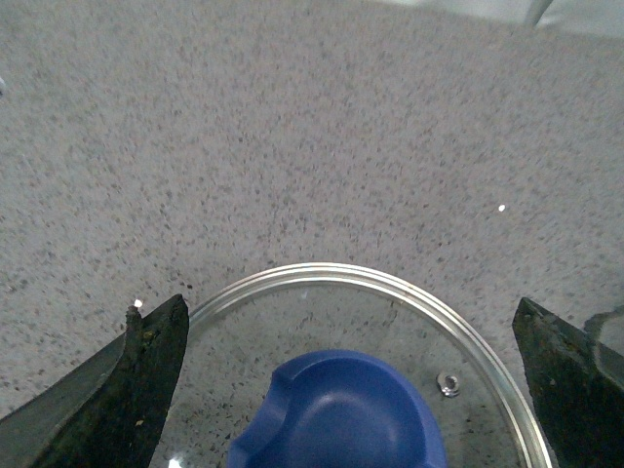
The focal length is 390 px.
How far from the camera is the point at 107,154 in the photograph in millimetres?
230

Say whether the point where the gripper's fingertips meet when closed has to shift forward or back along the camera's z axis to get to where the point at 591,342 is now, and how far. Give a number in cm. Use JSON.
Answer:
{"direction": "back", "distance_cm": 2.1}

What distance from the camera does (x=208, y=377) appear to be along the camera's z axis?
0.526ft

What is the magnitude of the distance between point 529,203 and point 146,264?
20.9cm

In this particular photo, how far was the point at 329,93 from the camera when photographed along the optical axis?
10.47 inches

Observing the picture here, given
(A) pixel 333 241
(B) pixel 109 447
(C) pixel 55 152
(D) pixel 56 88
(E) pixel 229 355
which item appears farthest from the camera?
(D) pixel 56 88

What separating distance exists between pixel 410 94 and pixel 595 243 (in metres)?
0.146

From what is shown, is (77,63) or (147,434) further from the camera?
(77,63)

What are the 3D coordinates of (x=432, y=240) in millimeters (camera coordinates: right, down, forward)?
(63, 0, 203)

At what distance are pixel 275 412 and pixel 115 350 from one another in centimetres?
4.9

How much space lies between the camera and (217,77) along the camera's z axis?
0.272m

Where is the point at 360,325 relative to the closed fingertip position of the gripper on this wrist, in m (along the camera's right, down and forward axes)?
(0.013, 0.017, 0.074)

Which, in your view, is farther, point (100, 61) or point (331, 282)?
point (100, 61)

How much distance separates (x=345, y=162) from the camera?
23.1 cm

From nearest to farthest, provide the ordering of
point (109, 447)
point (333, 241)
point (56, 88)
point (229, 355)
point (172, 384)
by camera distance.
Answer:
1. point (109, 447)
2. point (172, 384)
3. point (229, 355)
4. point (333, 241)
5. point (56, 88)

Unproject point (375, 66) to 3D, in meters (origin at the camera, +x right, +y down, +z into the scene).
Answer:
(0.047, -0.127, 0.285)

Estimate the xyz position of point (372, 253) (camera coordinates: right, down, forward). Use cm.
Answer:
(3.1, 0.7, 19.7)

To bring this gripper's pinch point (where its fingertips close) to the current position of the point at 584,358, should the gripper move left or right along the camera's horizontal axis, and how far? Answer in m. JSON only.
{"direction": "right", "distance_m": 0.046}

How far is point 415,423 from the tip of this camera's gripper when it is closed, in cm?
3.4

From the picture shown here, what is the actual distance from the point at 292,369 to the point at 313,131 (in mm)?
171

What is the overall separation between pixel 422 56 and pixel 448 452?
0.878 feet

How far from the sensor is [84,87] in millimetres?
263

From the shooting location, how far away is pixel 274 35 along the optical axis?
303mm

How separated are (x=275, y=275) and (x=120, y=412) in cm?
11.5

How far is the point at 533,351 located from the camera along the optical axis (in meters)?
0.092

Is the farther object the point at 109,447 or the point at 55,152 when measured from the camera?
the point at 55,152

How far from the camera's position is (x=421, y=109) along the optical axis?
0.260 m
